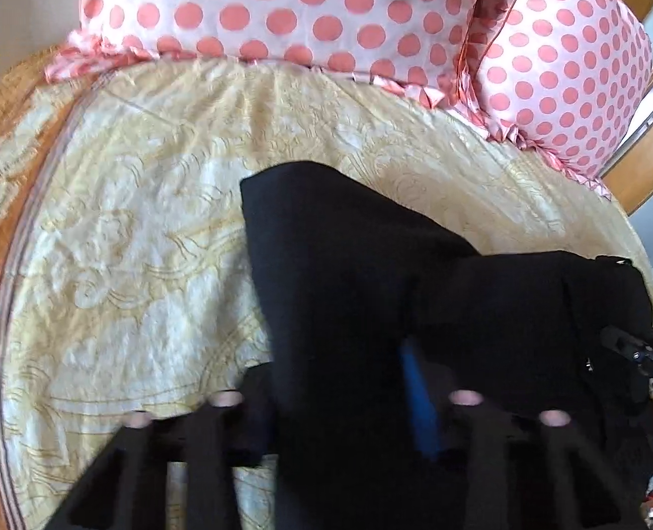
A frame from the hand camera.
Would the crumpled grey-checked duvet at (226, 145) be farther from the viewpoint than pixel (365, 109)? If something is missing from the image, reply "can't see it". can't see it
Which has the larger depth value, the black pants at (348, 258) or pixel (583, 136)? If something is missing from the image, reply "can't see it". pixel (583, 136)
